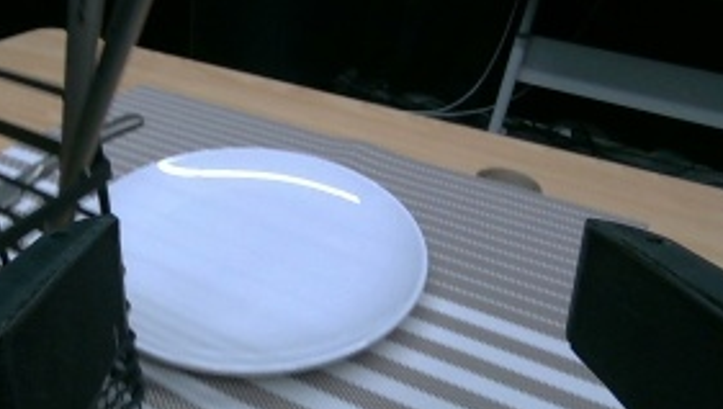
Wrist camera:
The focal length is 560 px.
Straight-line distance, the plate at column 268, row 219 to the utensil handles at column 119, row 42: 228 millimetres.
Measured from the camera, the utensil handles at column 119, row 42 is 130 millimetres away.
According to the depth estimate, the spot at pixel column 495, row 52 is 1959 millimetres from the camera.
